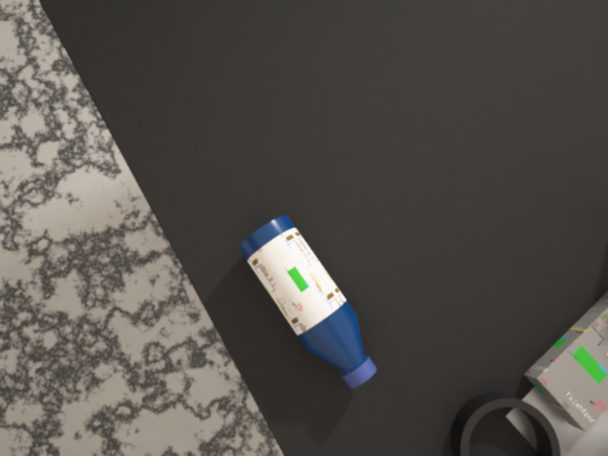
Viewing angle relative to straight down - 9°
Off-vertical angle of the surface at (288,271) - 86°
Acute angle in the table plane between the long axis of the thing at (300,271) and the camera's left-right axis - 55°
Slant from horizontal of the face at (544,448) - 90°
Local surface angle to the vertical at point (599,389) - 90°
